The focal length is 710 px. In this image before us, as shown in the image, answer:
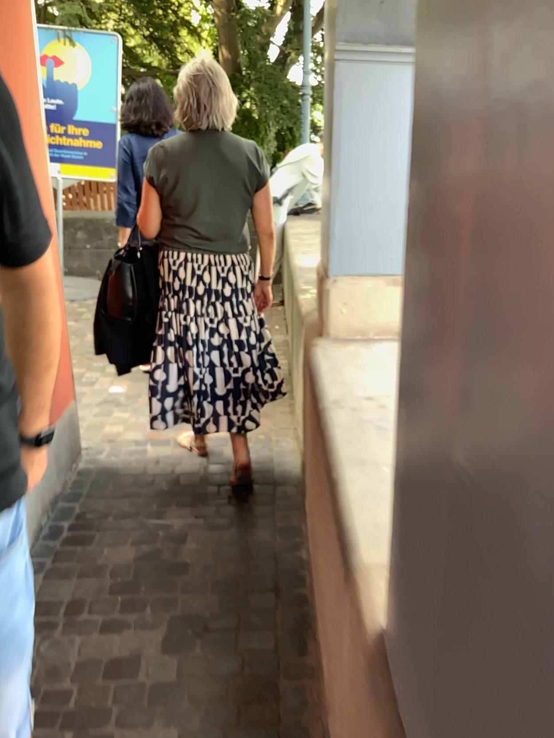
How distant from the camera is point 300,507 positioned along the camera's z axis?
9.21 ft

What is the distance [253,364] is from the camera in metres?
2.83

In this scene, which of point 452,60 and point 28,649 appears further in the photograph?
point 28,649

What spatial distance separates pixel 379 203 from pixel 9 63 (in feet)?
4.28

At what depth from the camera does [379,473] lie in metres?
1.47

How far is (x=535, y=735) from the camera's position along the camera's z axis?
46cm

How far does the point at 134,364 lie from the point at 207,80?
3.73ft

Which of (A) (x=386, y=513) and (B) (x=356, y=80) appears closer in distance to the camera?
(A) (x=386, y=513)

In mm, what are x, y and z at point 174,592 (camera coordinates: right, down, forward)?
(-329, 718, 2266)

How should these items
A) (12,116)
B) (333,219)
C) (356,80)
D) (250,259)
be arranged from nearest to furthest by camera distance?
1. (12,116)
2. (356,80)
3. (333,219)
4. (250,259)

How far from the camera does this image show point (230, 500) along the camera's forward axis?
9.28 feet

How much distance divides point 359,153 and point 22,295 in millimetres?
1564

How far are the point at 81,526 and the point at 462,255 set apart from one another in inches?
91.2

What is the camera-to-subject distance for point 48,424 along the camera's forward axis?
119 centimetres

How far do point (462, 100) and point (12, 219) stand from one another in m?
0.65

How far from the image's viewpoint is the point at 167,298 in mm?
2781

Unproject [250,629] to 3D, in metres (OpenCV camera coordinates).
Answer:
(-0.08, 0.78, 2.11)

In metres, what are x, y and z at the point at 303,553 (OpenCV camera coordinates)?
(0.09, 0.64, 2.46)

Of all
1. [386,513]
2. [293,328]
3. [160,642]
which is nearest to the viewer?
[386,513]

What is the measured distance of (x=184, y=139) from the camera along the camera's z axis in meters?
2.61

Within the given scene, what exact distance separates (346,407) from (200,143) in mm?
1285

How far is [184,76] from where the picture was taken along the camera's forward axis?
8.50ft

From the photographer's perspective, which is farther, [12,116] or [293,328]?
[293,328]
